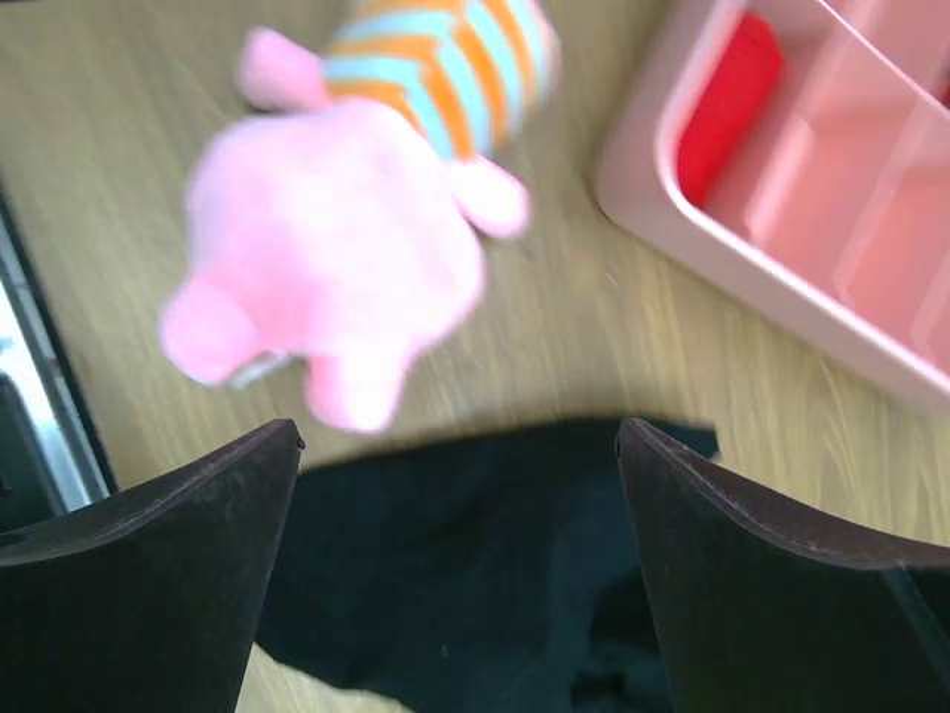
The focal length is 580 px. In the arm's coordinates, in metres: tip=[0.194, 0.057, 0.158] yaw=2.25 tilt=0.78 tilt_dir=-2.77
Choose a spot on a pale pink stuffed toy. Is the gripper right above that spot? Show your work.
Pale pink stuffed toy: at (337, 259)
Where the gripper would land: (405, 385)
Error right in the image ≈ -0.024 m
Error up in the image ≈ 0.046 m
Image right, in the arm's axes = (cos(yaw), sin(yaw)) = (cos(2.25), sin(2.25)) = (-0.628, 0.778)
Image up, in the arm's axes = (-sin(yaw), cos(yaw)) = (-0.778, -0.628)
Move = error right * image right + error up * image up = -0.024 * (-0.628, 0.778) + 0.046 * (-0.778, -0.628) = (-0.021, -0.048) m
Target = tip + move = (0.194, 0.057) + (-0.021, -0.048) = (0.173, 0.009) m
Length of the move = sqrt((-0.021)^2 + (-0.048)^2) = 0.052 m
Lined up (within 0.02 m)? 0.052 >= 0.02, so no
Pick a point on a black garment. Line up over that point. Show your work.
Black garment: at (460, 575)
Where the gripper would land: (405, 385)
Error right in the image ≈ 0.029 m
Error up in the image ≈ -0.098 m
Image right, in the arm's axes = (cos(yaw), sin(yaw)) = (cos(2.25), sin(2.25)) = (-0.628, 0.778)
Image up, in the arm's axes = (-sin(yaw), cos(yaw)) = (-0.778, -0.628)
Move = error right * image right + error up * image up = 0.029 * (-0.628, 0.778) + (-0.098) * (-0.778, -0.628) = (0.058, 0.084) m
Target = tip + move = (0.194, 0.057) + (0.058, 0.084) = (0.252, 0.141) m
Length of the move = sqrt(0.058^2 + 0.084^2) = 0.102 m
Lined up already (within 0.02 m)? 0.102 >= 0.02, so no
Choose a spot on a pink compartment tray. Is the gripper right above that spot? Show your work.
Pink compartment tray: at (823, 226)
Where the gripper would land: (405, 385)
Error right in the image ≈ 0.218 m
Error up in the image ≈ 0.067 m
Image right, in the arm's axes = (cos(yaw), sin(yaw)) = (cos(2.25), sin(2.25)) = (-0.628, 0.778)
Image up, in the arm's axes = (-sin(yaw), cos(yaw)) = (-0.778, -0.628)
Move = error right * image right + error up * image up = 0.218 * (-0.628, 0.778) + 0.067 * (-0.778, -0.628) = (-0.189, 0.128) m
Target = tip + move = (0.194, 0.057) + (-0.189, 0.128) = (0.005, 0.185) m
Length of the move = sqrt((-0.189)^2 + 0.128^2) = 0.228 m
Lined up (within 0.02 m)? 0.228 >= 0.02, so no
